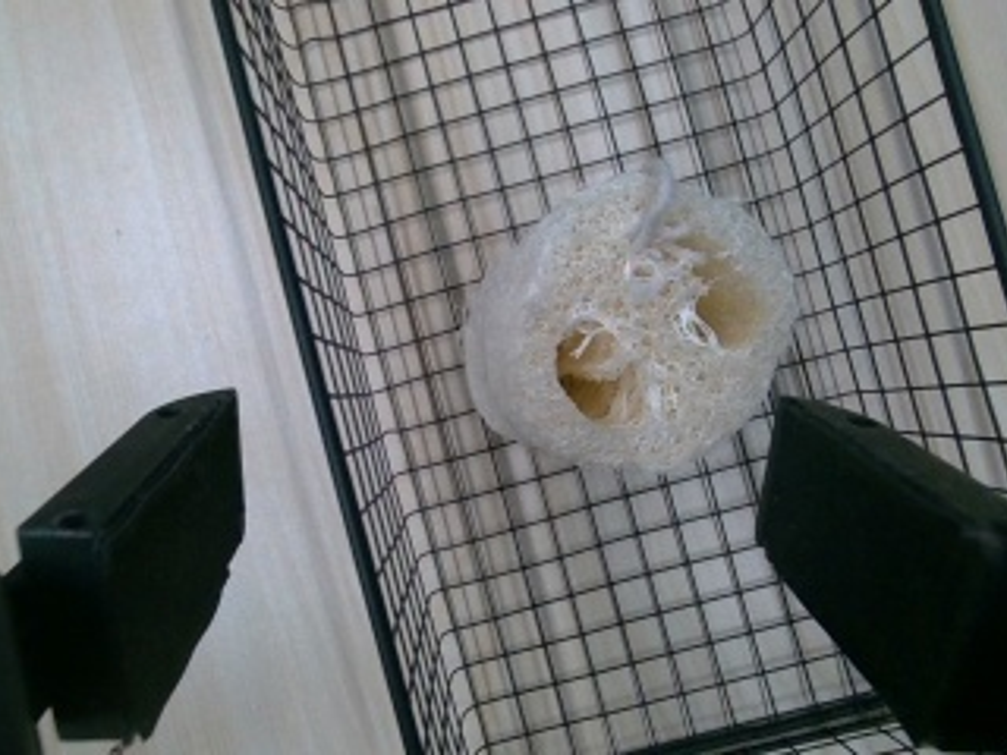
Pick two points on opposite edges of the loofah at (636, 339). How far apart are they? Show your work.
Physical span ≈ 6.0 cm
Edge pixels: (538, 221), (719, 439)
Apparent span = √((719 - 538)² + (439 - 221)²) = 283 px
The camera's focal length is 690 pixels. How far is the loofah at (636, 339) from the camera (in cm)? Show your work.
Distance = focal length · physical span / apparent span = 690 · 6.0 / 283 = 14.6 cm
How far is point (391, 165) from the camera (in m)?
0.225
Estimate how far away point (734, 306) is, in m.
0.142
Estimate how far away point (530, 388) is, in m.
0.139
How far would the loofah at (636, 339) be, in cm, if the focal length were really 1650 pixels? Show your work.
Distance = focal length · physical span / apparent span = 1650 · 6.0 / 283 = 35.0 cm
